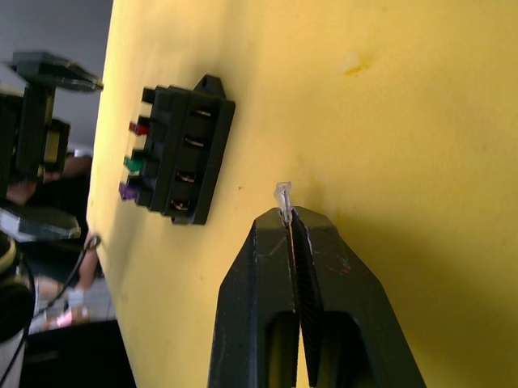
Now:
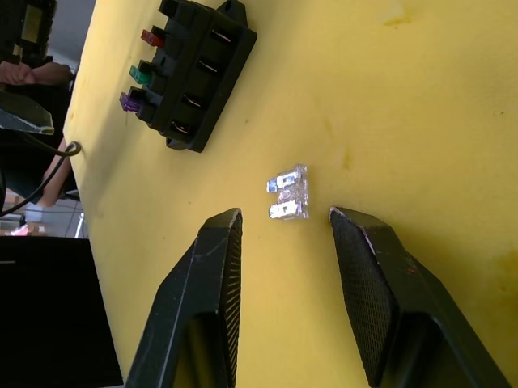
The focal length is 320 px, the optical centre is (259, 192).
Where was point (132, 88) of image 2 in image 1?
[129, 177]
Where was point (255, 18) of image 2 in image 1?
[231, 89]
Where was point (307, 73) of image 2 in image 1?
[284, 132]
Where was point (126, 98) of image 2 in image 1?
[124, 187]
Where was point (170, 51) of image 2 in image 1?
[155, 136]
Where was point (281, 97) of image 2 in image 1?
[266, 159]
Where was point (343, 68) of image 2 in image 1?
[316, 122]
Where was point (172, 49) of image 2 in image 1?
[157, 134]
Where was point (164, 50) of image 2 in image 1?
[150, 137]
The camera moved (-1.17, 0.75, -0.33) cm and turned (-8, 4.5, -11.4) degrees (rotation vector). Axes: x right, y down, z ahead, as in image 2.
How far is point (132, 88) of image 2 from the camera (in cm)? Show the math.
Match in image 1: (129, 177)
Lens distortion: small
With the camera's turn undone = (129, 177) rotated by (8, -4.5, 11.4) degrees = (106, 101)
Parallax in x = 106 − 132 = -26 px
Pixels from centre = 106 − 259 = -153 px
Depth = (focal length × move right − pixels from centre × move ahead) ÷ parallax = (320 × (-1.17) − (-153) × (-0.33)) ÷ (-26) = (-374.4 − 50.49) ÷ (-26) = -424.89 ÷ (-26) = 16.3 cm
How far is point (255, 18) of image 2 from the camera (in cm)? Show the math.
Match in image 1: (231, 89)
Lens distortion: small
With the camera's turn undone = (231, 89) rotated by (8, -4.5, 11.4) degrees = (230, 30)
Parallax in x = 230 − 255 = -25 px
Pixels from centre = 230 − 259 = -29 px
Depth = (focal length × move right − pixels from centre × move ahead) ÷ parallax = (320 × (-1.17) − (-29) × (-0.33)) ÷ (-25) = (-374.4 − 9.57) ÷ (-25) = -383.97 ÷ (-25) = 15.4 cm
